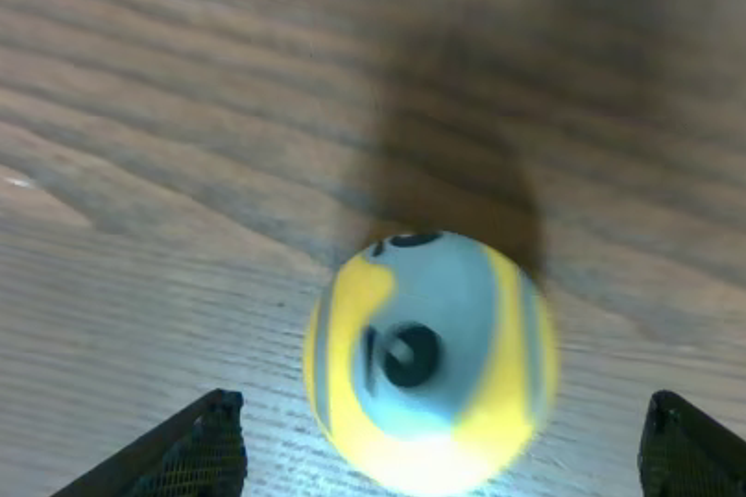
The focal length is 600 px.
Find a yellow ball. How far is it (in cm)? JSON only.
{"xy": [431, 340], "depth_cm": 11.8}
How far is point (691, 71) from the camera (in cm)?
16.8
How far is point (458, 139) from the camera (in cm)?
17.1
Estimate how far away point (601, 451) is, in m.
0.171
